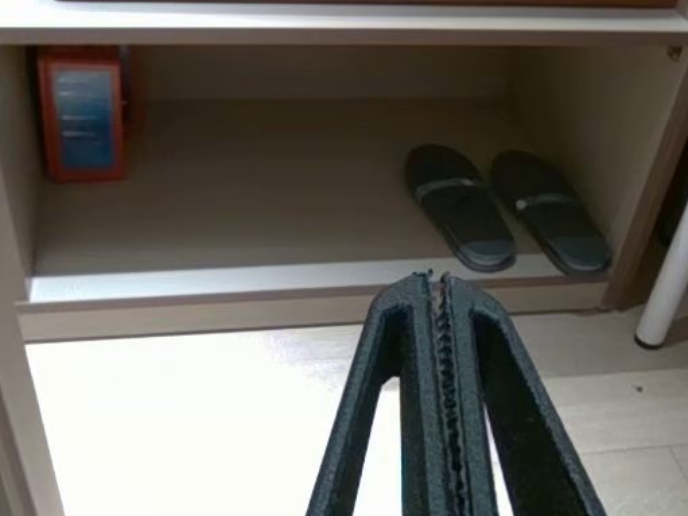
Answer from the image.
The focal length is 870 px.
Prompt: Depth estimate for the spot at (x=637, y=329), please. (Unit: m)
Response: About 1.240m.

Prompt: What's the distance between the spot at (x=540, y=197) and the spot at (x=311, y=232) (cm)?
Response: approx 35.2cm

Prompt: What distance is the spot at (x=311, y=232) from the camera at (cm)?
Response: About 126.1cm from the camera.

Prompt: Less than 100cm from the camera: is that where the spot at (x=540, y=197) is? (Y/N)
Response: N

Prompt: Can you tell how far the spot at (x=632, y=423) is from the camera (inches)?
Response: 43.7in from the camera.

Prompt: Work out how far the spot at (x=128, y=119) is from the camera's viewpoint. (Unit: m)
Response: Close to 1.335m.

